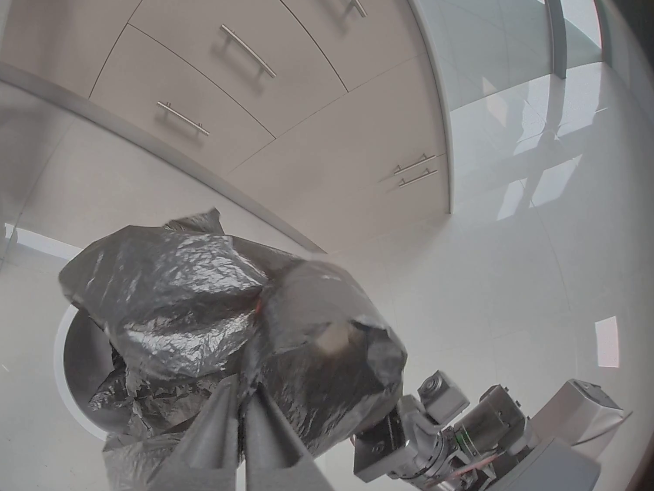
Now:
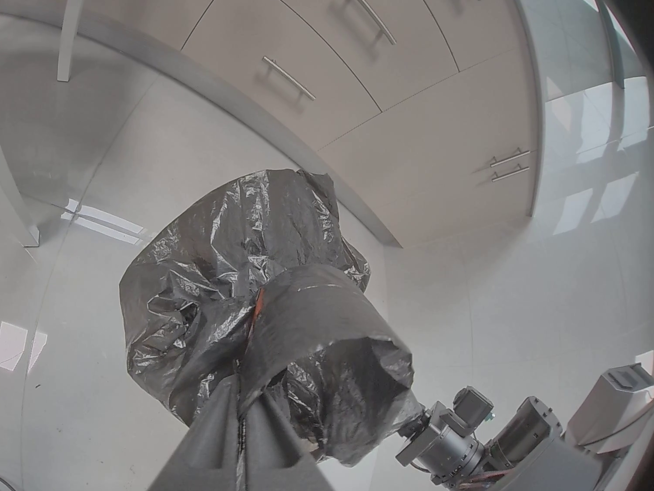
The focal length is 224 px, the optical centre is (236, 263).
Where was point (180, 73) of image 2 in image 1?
[95, 115]
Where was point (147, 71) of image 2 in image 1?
[64, 115]
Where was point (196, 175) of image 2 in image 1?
[107, 213]
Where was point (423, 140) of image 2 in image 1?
[321, 158]
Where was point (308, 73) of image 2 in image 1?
[201, 111]
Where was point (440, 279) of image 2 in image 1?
[363, 279]
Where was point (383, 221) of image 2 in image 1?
[302, 231]
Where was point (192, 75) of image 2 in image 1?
[105, 117]
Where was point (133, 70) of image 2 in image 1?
[51, 116]
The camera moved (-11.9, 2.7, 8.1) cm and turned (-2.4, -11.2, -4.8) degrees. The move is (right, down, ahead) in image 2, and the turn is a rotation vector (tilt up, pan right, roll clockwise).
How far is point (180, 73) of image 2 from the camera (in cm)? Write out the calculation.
In image 1: (95, 115)
Lens distortion: too large to triangulate
Depth by eye ≈ 48.3 cm
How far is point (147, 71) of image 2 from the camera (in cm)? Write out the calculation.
In image 1: (64, 115)
Lens distortion: too large to triangulate
Depth by eye ≈ 45.7 cm
